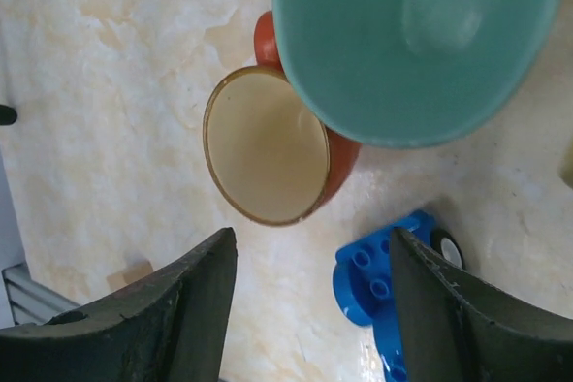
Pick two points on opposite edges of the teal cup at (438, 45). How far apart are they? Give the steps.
Real size ~ 8.0 cm
Edge pixels: (277, 45), (542, 45)
Size in pixels = 542 - 277 = 265 px
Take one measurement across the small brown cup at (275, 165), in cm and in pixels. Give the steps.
Real size ~ 6.3 cm
Edge pixels: (216, 87), (311, 211)
Size in pixels = sqrt((311 - 216)**2 + (211 - 87)**2) = 156 px
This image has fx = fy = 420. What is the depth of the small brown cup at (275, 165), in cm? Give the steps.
Distance = focal length * real size / size in pixels = 420 * 6.3 / 156 = 17.0 cm
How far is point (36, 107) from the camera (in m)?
0.36
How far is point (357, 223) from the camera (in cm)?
21.7
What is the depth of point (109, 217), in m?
0.34
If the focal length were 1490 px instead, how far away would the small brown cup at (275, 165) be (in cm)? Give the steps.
Distance = focal length * real size / size in pixels = 1490 * 6.3 / 156 = 60.2 cm
